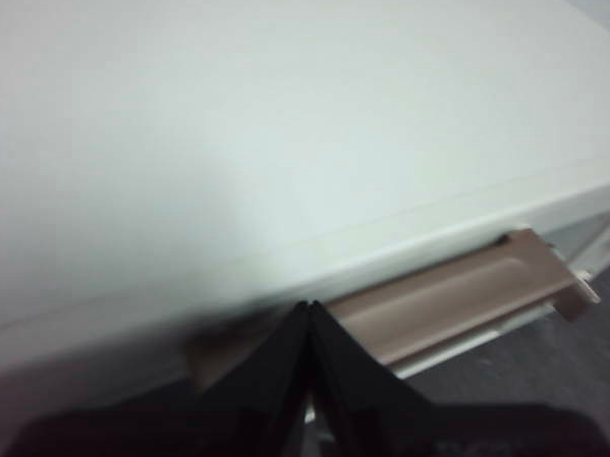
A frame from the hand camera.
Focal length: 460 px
1. Give me the depth of point (467,225). Report lengths in cm. Number only.
15.1
2. What's the distance between point (316,281) and point (580,54)? Report lengths in cm. Number only.
20.0
3. What is the depth separation between point (394,250) and point (148,20), the farther of the two? Report lengths in cm. Number only.
6.1
4. Estimate the distance between the camera and point (355,65). Report lengths in cm. Number only.
20.1
5. What's the camera's distance to point (316,281)? Report lengths in cm. Number only.
13.1
6. Depth reading at point (19,106)? Report lengths in cm. Number only.
15.7
7. Where along the depth axis is point (580,54), counting from the camera? Report lengths in cm. Number only.
23.4
